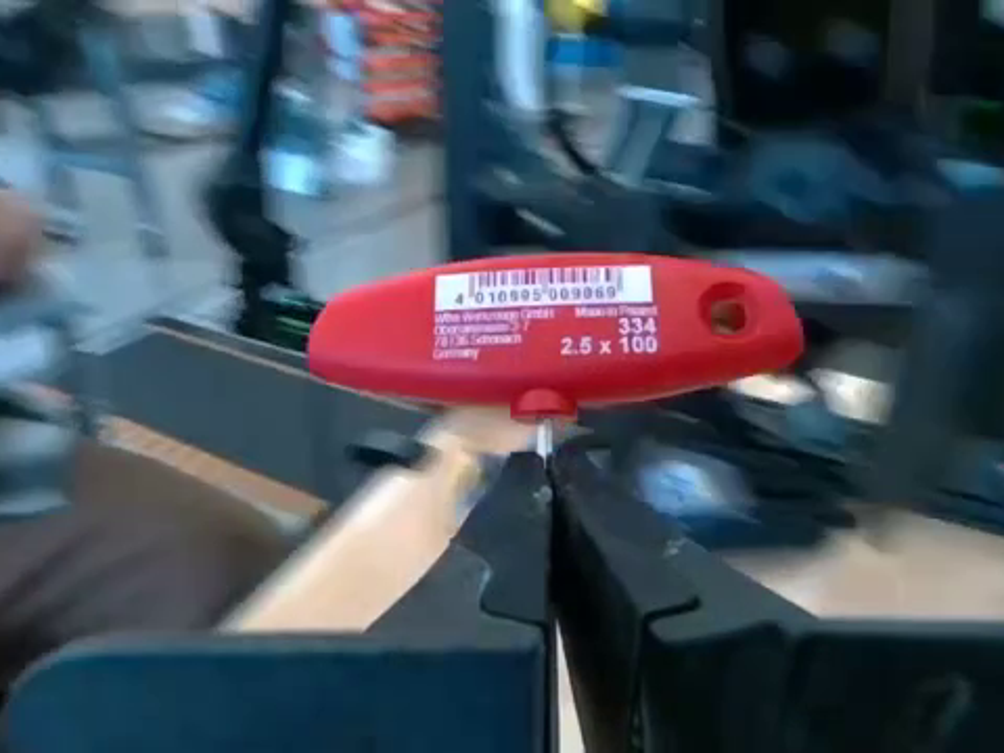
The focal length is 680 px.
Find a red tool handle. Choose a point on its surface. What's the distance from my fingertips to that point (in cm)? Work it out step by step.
Where the fingertips would meet: pixel (539, 489), depth ≈ 10.9 cm
Red tool handle: pixel (549, 333), depth ≈ 10.3 cm
Forward = object depth − fingertip depth = 10.3 − 10.9 = -0.6 cm
Right of the fingertips ≈ 0.1 cm
Down from the fingertips ≈ -2.5 cm
Straight-line distance = √(forward² + right² + down²) = √((-0.6)² + 0.1² + (-2.5)²) = 2.6 cm
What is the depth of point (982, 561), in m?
0.407
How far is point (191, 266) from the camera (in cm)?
295.5
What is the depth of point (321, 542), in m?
0.427
